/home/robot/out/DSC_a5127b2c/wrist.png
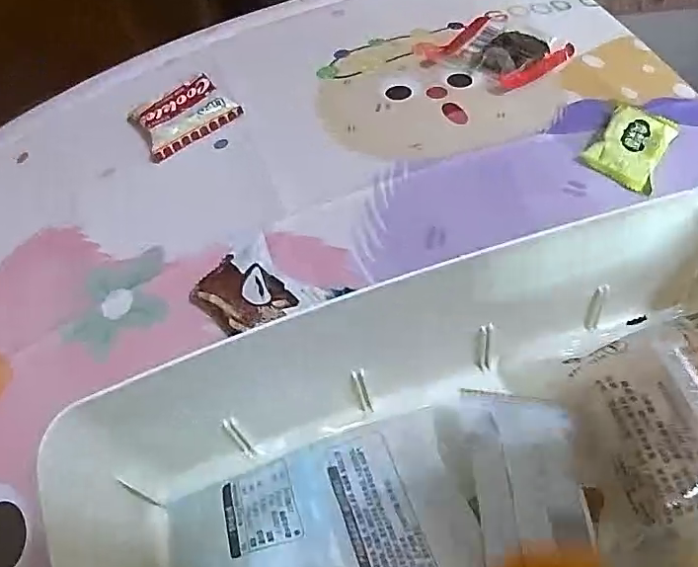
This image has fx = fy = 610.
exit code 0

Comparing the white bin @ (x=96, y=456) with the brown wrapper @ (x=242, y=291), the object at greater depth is the brown wrapper.
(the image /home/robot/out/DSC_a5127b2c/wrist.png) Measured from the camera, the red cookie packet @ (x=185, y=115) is 42.6 cm away.
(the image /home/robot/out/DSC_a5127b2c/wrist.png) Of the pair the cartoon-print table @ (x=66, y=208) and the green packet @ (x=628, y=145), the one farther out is the cartoon-print table.
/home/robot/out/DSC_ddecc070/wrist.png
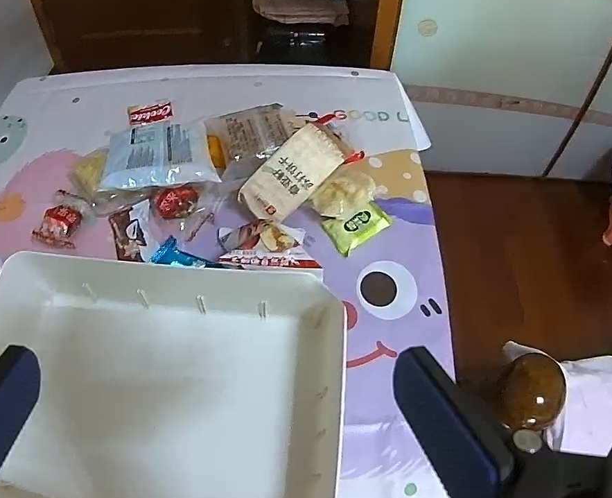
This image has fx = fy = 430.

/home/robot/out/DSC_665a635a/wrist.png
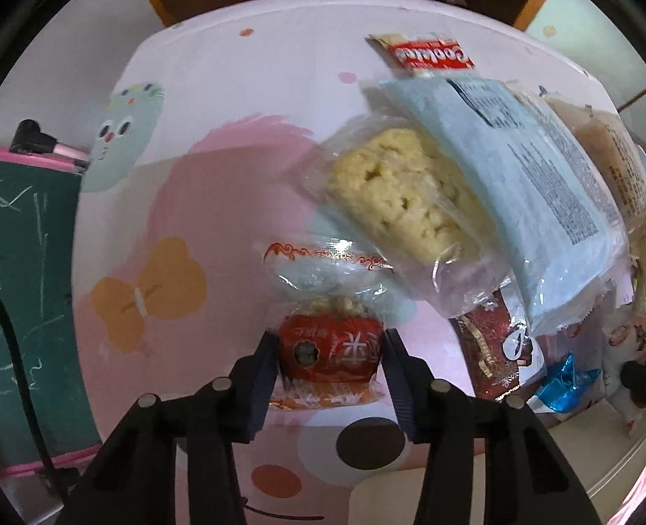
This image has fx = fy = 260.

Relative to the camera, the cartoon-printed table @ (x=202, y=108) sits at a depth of 14.9 cm.
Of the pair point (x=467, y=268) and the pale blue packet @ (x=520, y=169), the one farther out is point (x=467, y=268).
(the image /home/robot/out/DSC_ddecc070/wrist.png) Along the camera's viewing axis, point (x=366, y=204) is 46.4 cm out.
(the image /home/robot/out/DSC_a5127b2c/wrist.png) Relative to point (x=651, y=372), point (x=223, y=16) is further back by 121.1 cm.
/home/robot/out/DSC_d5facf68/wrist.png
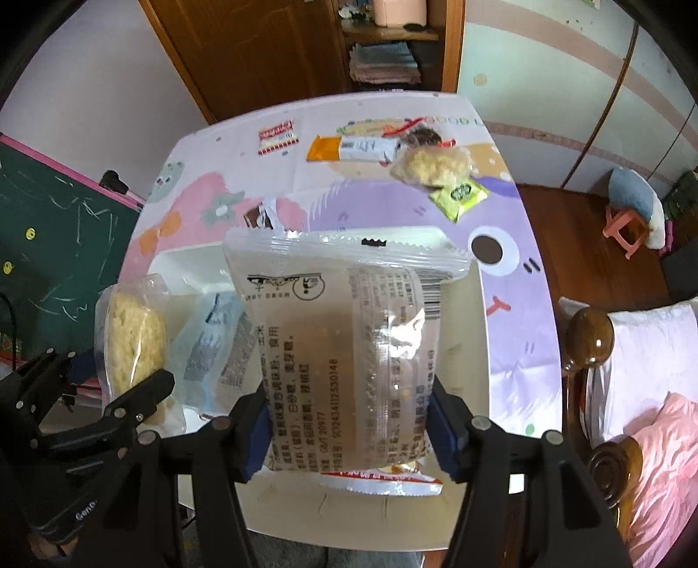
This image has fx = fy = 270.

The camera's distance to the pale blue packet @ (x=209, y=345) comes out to 22.9 cm.
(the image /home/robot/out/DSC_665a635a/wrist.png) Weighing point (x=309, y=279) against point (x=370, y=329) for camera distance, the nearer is point (x=370, y=329).
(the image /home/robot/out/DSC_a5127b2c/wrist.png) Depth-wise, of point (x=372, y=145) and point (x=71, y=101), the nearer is point (x=372, y=145).
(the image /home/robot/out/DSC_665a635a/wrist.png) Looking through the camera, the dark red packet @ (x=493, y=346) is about 11.2 cm away.
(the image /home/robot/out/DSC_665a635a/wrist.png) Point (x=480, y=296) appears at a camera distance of 11.1 cm.
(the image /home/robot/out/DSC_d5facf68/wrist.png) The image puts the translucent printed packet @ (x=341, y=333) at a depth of 9.1 cm.
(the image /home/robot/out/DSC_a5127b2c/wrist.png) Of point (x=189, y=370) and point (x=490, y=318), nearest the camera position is point (x=189, y=370).
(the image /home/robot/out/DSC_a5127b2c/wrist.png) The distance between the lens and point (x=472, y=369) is 28.5 cm.
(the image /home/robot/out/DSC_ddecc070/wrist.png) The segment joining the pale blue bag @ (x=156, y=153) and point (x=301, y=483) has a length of 37.9 cm.
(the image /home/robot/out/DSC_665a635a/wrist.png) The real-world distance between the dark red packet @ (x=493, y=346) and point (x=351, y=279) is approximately 8.6 cm.
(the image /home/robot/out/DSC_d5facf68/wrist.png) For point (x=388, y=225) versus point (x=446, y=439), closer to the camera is point (x=446, y=439).
